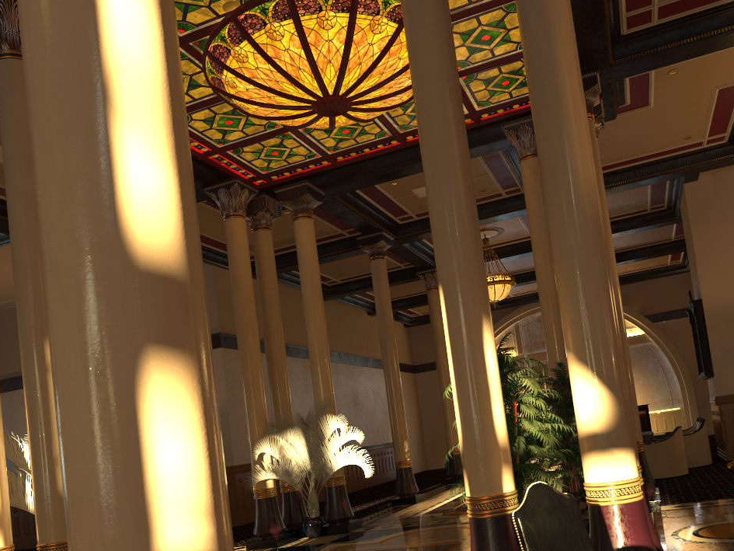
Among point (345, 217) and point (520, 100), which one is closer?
point (520, 100)

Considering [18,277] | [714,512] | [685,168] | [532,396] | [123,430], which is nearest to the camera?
[123,430]

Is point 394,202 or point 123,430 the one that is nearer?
point 123,430

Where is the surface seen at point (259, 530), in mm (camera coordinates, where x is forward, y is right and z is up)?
(10191, -1658, -3950)

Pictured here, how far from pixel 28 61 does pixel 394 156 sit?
10.3 metres

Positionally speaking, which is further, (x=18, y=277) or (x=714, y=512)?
(x=714, y=512)

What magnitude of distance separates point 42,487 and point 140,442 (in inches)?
207

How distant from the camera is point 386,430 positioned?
2342 centimetres

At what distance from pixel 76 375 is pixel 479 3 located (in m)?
7.80

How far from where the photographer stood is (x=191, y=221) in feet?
5.48

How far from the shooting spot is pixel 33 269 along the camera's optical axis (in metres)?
6.37

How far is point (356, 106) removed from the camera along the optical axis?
29.7ft

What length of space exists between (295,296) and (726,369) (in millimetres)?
11231

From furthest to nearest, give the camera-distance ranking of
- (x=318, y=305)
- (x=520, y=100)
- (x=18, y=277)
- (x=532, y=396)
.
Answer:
1. (x=318, y=305)
2. (x=520, y=100)
3. (x=18, y=277)
4. (x=532, y=396)

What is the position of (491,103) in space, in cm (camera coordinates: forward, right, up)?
(1063, 184, 254)

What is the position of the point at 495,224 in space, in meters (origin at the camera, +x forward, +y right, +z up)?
(16.58, 3.09, 1.22)

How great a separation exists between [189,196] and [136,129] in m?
0.18

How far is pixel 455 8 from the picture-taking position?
27.3ft

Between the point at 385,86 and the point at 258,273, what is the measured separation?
4484 mm

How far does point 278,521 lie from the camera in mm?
10284

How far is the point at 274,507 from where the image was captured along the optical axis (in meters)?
10.4

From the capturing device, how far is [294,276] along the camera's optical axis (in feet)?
61.2

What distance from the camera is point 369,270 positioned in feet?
63.2
